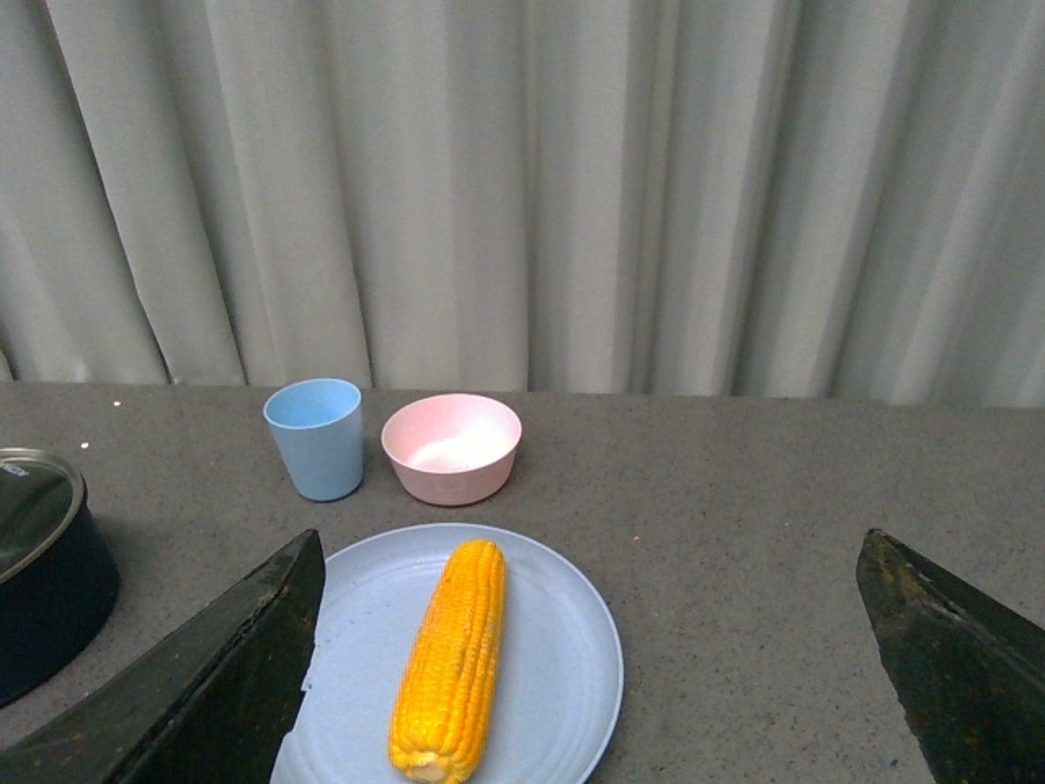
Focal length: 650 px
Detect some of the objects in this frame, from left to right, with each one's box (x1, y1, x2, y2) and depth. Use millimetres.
- black pot: [0, 449, 119, 707], 396 mm
- gray curtain: [0, 0, 1045, 407], 603 mm
- blue cup: [263, 379, 364, 501], 502 mm
- white plate: [271, 523, 624, 784], 377 mm
- pink bowl: [382, 394, 521, 506], 610 mm
- yellow corn cob: [389, 539, 506, 784], 323 mm

